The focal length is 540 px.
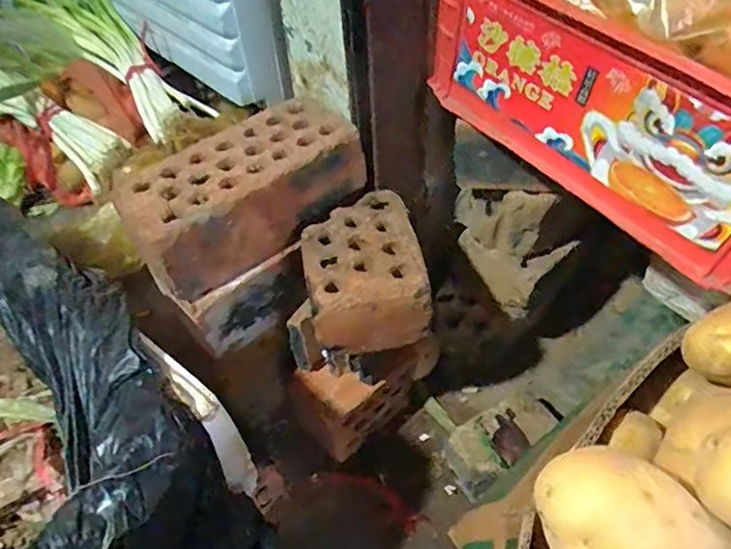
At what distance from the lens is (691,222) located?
39.2 cm

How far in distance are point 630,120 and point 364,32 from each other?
23.4 cm

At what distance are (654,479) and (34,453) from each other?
1.598ft

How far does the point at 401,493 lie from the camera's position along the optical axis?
62.0 cm

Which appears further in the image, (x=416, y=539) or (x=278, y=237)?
(x=416, y=539)

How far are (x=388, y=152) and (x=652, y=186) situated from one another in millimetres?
266

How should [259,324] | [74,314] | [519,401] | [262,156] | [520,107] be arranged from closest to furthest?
1. [74,314]
2. [520,107]
3. [262,156]
4. [259,324]
5. [519,401]

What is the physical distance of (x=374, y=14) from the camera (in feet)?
1.516

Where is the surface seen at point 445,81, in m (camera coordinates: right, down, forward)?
(0.076, -0.184, 0.513)

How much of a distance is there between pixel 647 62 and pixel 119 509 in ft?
1.434

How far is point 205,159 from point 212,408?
256mm

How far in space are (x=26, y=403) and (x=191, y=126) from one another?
1.313 feet

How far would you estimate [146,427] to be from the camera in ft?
1.113

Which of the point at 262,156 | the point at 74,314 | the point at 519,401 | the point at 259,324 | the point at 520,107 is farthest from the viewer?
the point at 519,401

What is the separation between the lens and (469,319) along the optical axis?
680mm

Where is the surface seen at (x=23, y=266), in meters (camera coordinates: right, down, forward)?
(-0.286, -0.007, 0.450)

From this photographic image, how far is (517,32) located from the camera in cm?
42.1

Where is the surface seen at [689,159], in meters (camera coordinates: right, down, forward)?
(0.224, -0.079, 0.371)

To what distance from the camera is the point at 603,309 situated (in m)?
0.777

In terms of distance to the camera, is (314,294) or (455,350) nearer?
(314,294)

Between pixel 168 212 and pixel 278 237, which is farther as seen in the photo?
pixel 278 237

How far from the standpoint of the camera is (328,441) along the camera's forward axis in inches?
23.53

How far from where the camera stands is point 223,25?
67.4 centimetres
